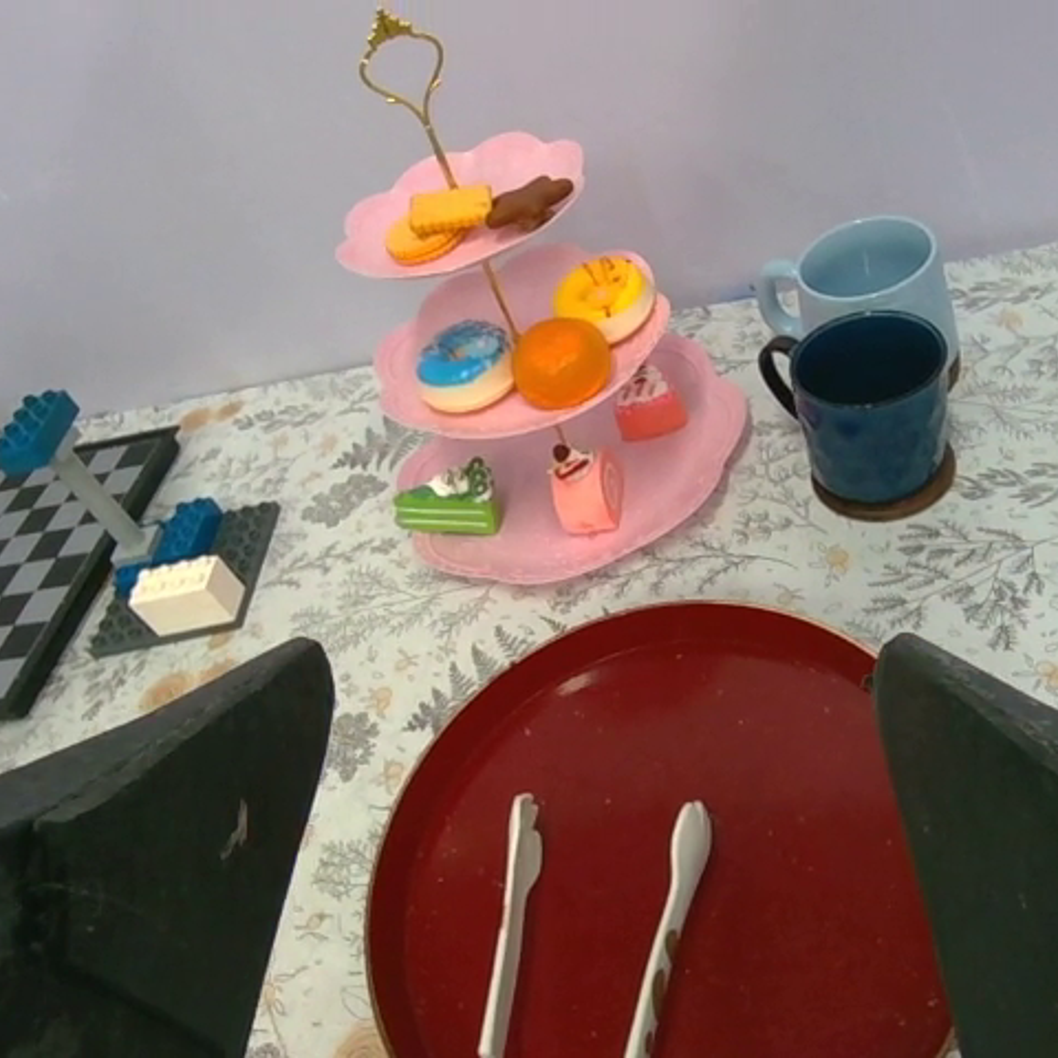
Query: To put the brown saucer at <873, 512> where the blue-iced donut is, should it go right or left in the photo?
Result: Left
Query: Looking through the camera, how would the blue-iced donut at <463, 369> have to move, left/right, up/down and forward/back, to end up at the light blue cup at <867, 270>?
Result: 26.4 cm to the right / 7.6 cm up / 4.9 cm forward
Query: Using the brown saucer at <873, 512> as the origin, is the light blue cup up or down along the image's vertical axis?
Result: Up
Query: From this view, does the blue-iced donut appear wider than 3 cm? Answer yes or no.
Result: Yes
